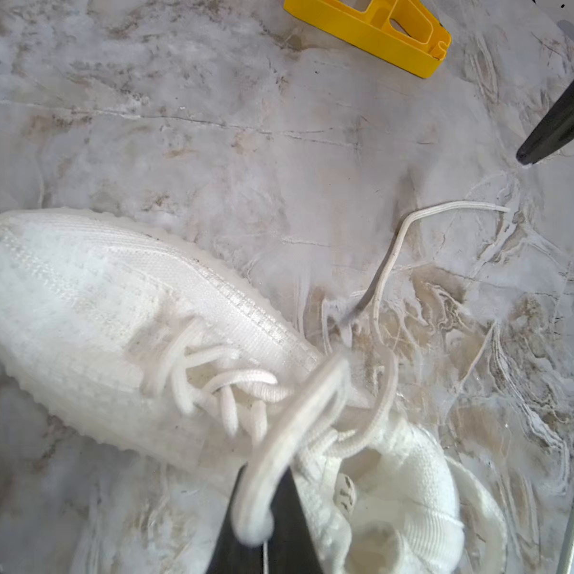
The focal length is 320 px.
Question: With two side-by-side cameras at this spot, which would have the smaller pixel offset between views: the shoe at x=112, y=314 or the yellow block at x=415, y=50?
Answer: the yellow block

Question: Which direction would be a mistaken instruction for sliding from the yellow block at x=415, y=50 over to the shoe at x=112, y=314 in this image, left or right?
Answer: right

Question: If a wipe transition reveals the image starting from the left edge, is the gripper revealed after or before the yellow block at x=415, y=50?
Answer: before

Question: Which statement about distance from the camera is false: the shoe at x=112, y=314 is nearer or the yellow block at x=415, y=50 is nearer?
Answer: the yellow block is nearer

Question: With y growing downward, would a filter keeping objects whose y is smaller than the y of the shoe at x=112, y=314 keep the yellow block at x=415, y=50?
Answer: yes

